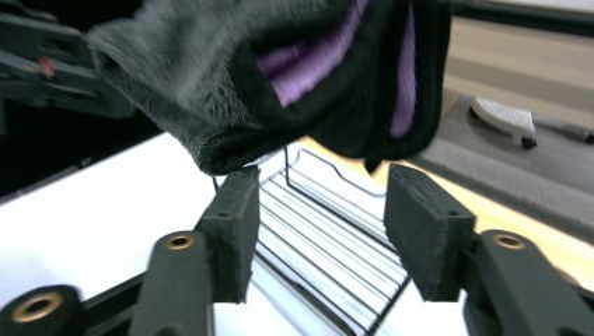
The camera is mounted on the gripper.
Q: Is the spot at pixel [432, 163] more in the foreground than the spot at pixel [268, 283]?
A: No
Q: Depth to the spot at pixel [324, 242], please.
A: That's 346 millimeters.
Q: Does the spot at pixel [500, 34] or the spot at pixel [521, 161] sit farther from the camera?
A: It's the spot at pixel [521, 161].
Q: Work out how far the spot at pixel [233, 203] is from the camera's viewpoint.
A: I'd estimate 77 millimeters.
